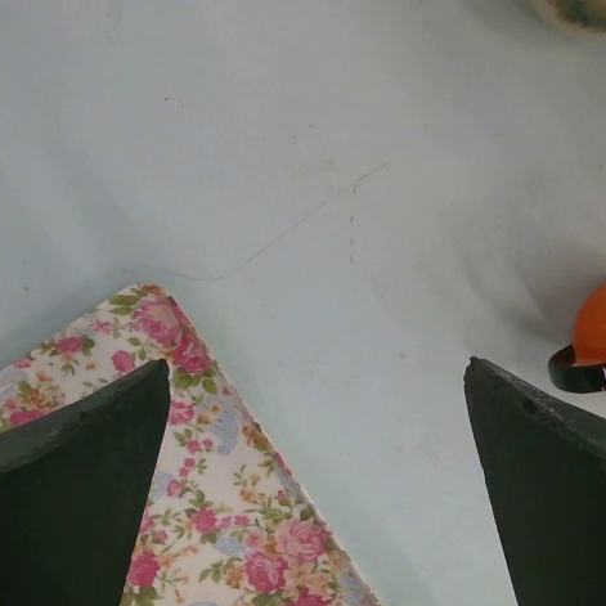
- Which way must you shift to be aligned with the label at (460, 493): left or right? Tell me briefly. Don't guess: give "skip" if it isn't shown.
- skip
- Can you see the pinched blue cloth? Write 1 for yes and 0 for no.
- 0
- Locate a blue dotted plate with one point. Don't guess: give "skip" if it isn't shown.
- skip
- Find the floral cloth. Give the pixel, then the depth in millimetres. Don't guess: give "skip" if it isn't shown.
- (203, 515), 340 millimeters
